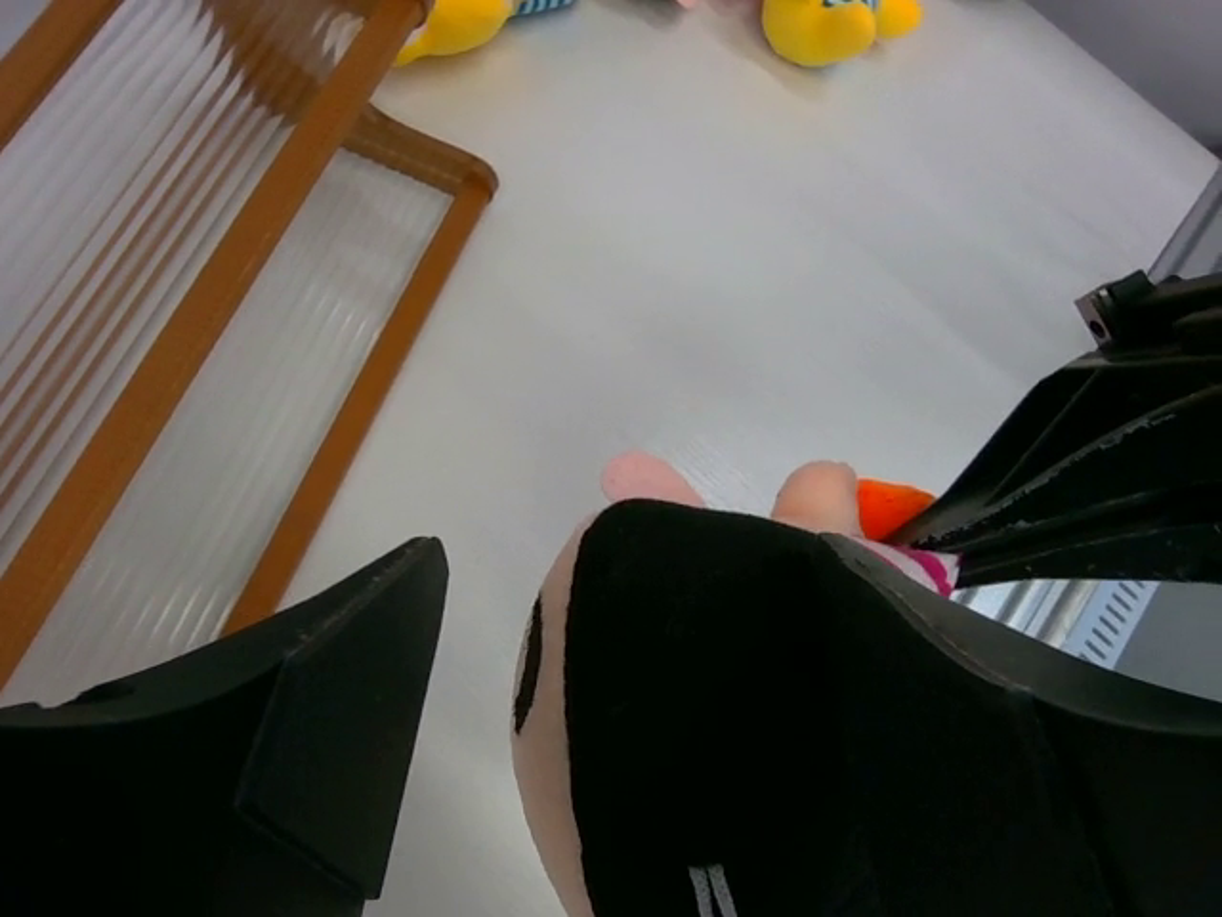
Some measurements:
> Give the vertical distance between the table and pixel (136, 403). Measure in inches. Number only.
6
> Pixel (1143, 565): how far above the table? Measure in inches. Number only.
12
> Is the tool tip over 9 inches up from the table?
yes
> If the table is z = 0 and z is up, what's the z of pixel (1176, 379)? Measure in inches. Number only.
13
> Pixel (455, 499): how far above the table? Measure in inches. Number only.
0
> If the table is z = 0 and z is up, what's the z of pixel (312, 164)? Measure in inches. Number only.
6
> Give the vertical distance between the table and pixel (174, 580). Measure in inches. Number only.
0
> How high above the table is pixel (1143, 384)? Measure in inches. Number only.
13
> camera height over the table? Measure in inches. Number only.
18
